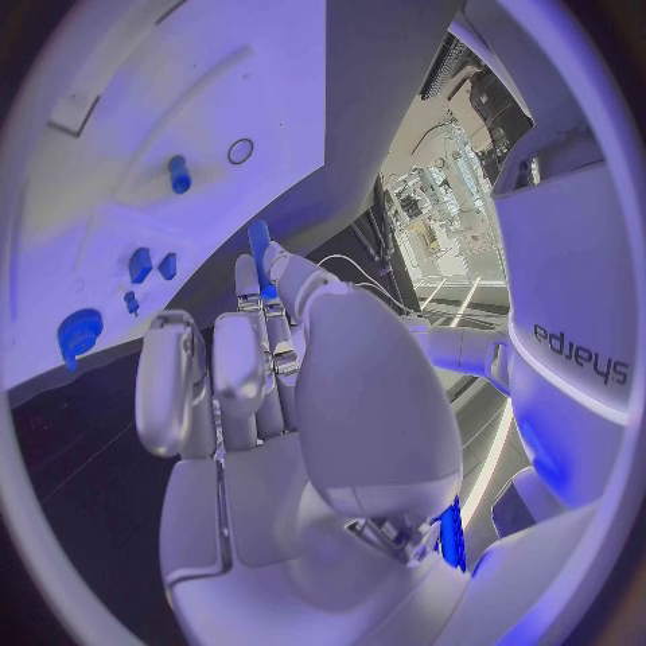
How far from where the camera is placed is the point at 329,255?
0.628m

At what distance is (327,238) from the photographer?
1.965 ft

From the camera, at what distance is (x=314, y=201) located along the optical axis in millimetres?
293

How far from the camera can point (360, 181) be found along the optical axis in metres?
0.321

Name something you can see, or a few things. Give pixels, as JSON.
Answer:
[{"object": "blue peg", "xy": [259, 242]}]

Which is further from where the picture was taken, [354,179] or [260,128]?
[354,179]

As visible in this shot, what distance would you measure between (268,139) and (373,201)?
55.1 cm

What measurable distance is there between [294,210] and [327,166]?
87 mm

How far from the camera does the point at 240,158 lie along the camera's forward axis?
12.1cm

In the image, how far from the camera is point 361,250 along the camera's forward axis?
0.633 m

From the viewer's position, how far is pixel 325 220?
41.4 centimetres

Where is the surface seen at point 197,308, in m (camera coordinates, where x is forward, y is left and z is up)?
(0.345, 0.261, 0.024)

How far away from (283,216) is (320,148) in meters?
0.117

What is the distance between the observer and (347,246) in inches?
24.76

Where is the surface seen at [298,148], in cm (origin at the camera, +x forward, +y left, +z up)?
(15.6, 1.9, 14.6)

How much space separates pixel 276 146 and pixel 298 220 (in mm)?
190

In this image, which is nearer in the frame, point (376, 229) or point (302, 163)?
point (302, 163)

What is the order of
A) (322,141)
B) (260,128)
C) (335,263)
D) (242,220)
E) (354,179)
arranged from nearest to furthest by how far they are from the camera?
(260,128) → (322,141) → (242,220) → (354,179) → (335,263)
